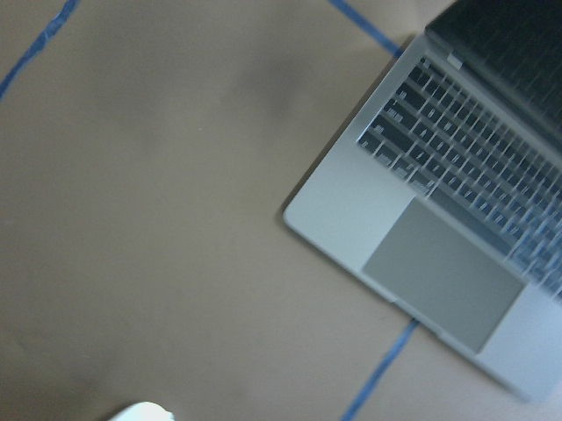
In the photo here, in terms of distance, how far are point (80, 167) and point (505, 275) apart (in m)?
0.388

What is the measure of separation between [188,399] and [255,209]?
0.173 m

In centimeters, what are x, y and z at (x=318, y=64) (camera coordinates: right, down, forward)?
(3.2, -13.1, 35.9)

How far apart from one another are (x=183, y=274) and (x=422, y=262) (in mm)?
212

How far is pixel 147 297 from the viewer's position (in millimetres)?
345

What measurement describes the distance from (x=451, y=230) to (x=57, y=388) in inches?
14.40

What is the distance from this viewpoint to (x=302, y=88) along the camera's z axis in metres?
0.357

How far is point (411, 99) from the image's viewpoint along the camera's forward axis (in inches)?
14.37

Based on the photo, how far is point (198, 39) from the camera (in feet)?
1.135

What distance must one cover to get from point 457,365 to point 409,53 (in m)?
0.289

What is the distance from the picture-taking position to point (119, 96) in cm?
33.9

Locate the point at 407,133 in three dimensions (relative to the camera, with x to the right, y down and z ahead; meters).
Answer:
(0.113, -0.071, 0.365)

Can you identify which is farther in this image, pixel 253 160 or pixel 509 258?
pixel 509 258

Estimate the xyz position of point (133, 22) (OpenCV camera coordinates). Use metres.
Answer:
(-0.123, -0.159, 0.339)

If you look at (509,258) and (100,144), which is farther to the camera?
(509,258)

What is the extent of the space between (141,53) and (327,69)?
15.9 centimetres

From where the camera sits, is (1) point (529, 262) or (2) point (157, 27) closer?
(2) point (157, 27)

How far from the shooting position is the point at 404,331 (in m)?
0.373

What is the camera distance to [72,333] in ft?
1.107

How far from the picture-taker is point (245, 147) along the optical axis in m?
0.352

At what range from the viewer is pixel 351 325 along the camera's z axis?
36.7cm
